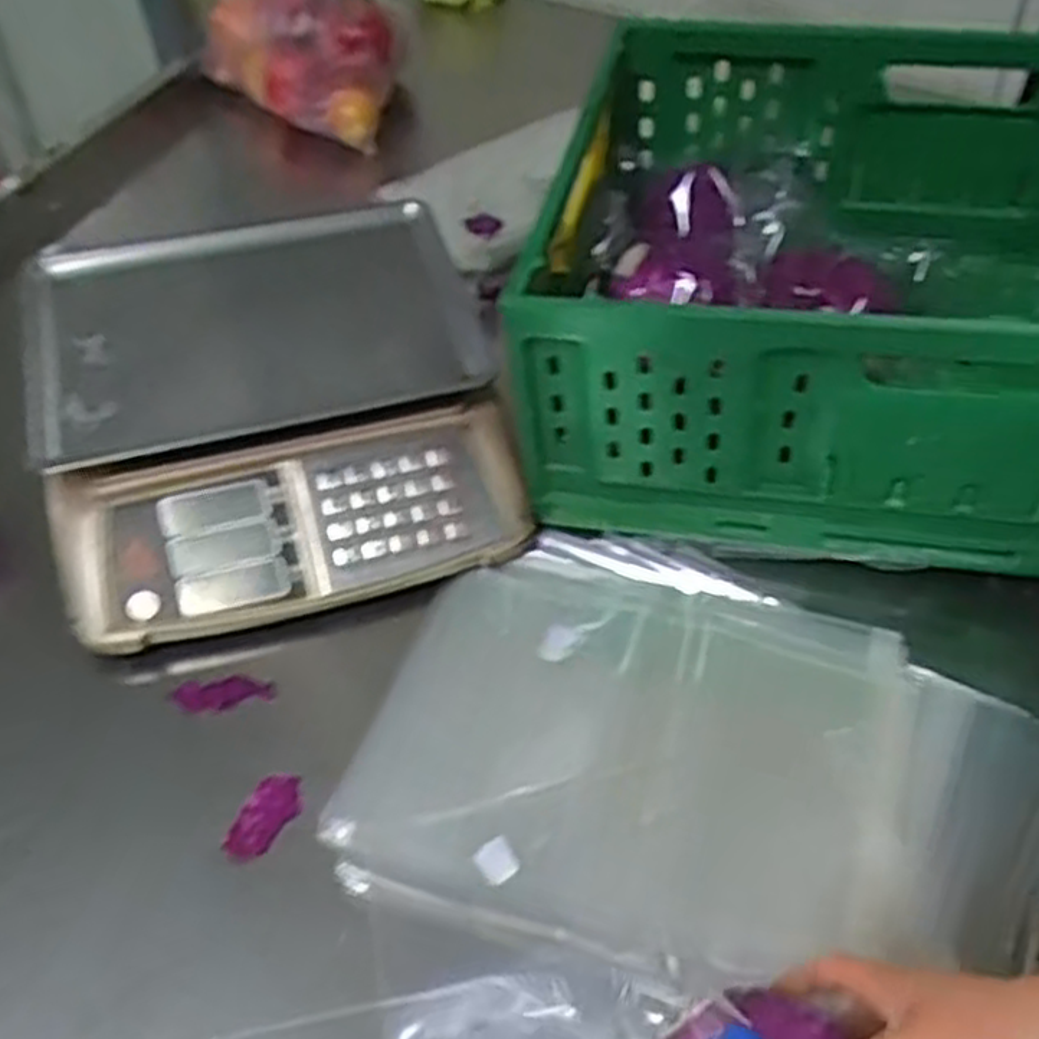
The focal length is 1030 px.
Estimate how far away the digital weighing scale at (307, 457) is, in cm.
81.8
